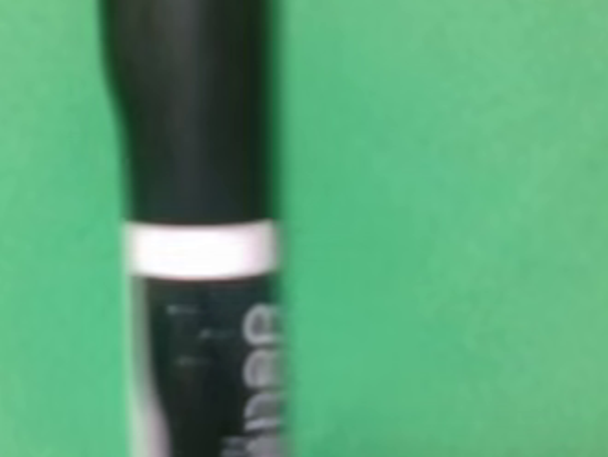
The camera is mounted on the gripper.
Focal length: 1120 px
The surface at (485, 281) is 0.00 meters above the table.
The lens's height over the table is 0.12 meters.
